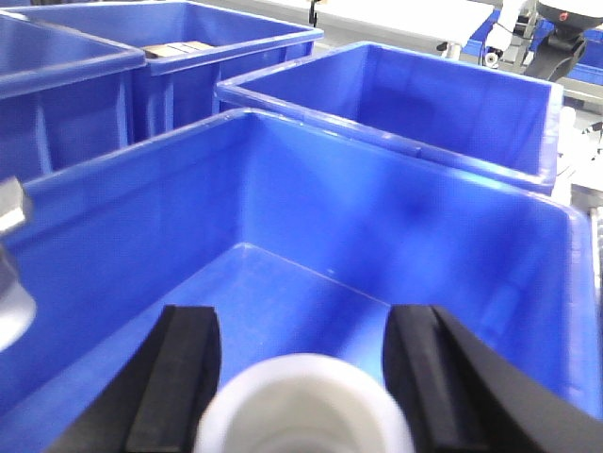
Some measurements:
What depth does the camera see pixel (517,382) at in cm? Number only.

7.9

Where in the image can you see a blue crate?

(405,209)

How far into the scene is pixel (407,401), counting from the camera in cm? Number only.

9.3

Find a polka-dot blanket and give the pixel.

not found

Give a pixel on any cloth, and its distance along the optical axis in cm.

not in frame

